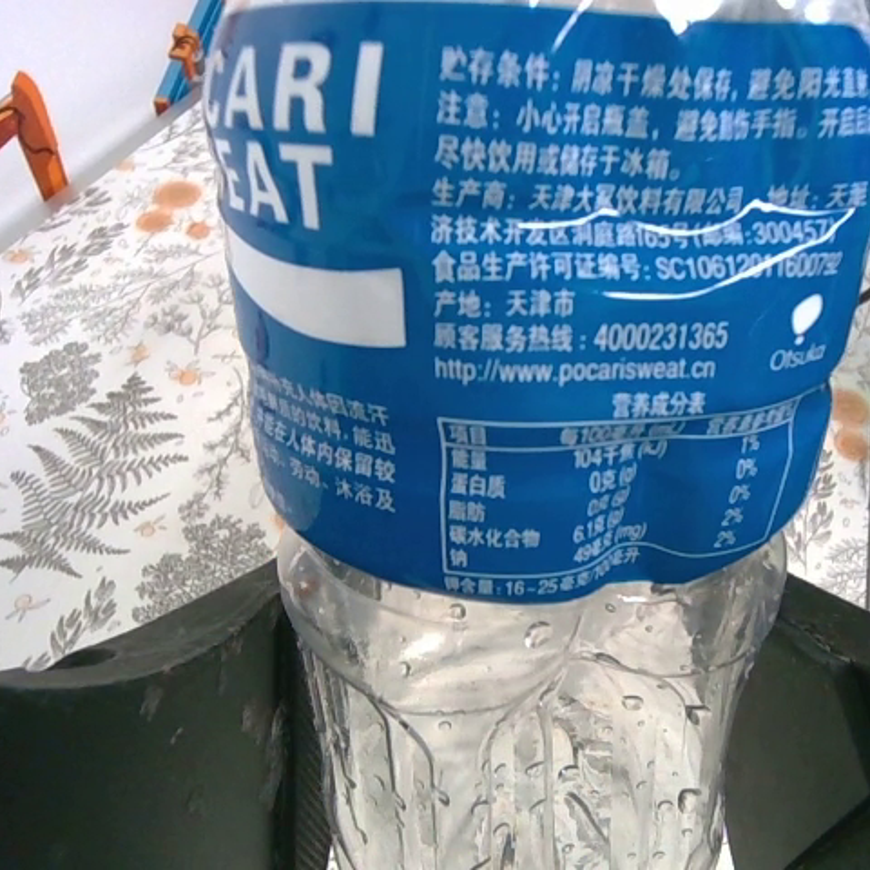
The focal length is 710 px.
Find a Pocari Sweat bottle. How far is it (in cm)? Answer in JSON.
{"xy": [548, 243], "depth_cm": 5.4}
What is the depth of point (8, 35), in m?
0.560
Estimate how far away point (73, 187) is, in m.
0.643
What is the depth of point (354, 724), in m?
0.086
